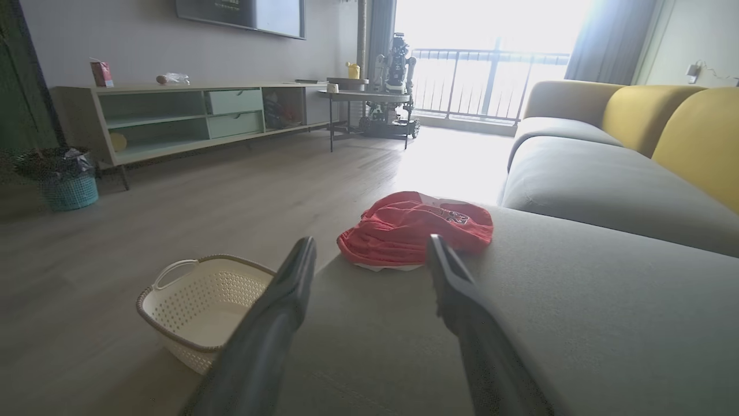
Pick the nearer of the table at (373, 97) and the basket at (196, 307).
basket
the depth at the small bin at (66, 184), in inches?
45.2
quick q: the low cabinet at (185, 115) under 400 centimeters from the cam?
Yes
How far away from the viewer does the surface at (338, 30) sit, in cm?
295.8
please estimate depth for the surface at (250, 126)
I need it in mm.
2008
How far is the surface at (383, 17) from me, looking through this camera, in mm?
3368
